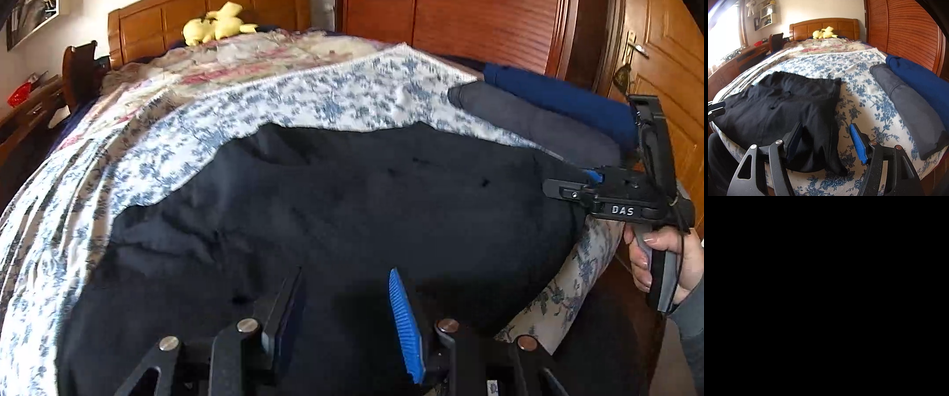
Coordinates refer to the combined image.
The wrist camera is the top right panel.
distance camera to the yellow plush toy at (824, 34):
1.385 m.
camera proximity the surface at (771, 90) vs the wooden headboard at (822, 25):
The surface at (771, 90).
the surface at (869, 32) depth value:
1.127 m.
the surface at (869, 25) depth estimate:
1.048 m.
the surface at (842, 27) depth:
1.403 m.
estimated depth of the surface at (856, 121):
0.191 m.
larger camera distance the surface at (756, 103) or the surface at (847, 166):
The surface at (756, 103).
